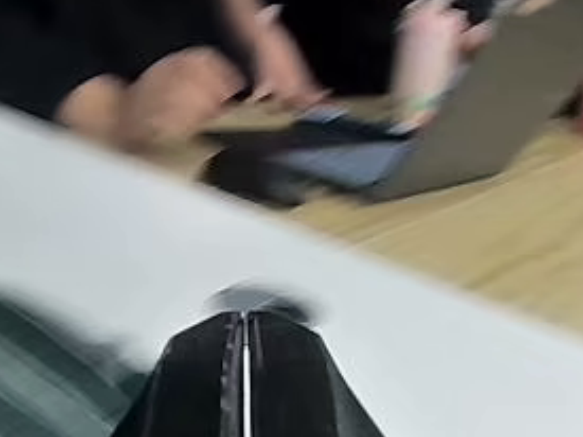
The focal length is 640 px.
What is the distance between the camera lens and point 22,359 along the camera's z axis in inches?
10.29

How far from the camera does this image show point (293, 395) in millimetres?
68

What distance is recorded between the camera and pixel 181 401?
2.64 inches

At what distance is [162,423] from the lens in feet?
0.21

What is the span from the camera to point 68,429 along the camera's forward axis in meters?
0.23

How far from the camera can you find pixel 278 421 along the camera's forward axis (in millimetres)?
64

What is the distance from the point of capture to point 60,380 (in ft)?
0.83
